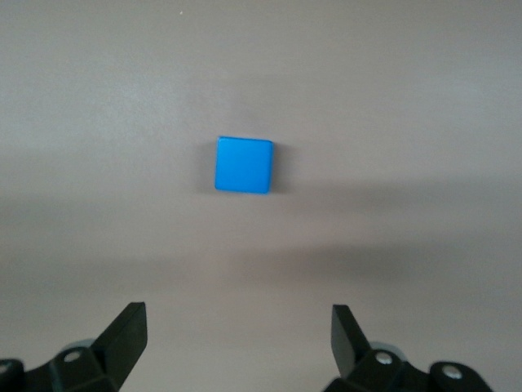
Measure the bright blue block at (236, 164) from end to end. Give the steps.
True size: about 4.9 cm
Endpoints: (216, 163), (270, 167)
Apparent size = sqrt((270 - 216)^2 + (167 - 163)^2) = 54 px
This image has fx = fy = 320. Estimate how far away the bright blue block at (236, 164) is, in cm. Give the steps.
Distance from the camera = focal length * true size / apparent size = 320 * 4.9 / 54 = 29.0 cm
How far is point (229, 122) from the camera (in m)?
0.33
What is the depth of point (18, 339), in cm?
38.1
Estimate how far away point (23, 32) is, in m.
0.32
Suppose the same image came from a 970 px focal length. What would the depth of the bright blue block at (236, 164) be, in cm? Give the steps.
Distance from the camera = focal length * true size / apparent size = 970 * 4.9 / 54 = 88.0 cm
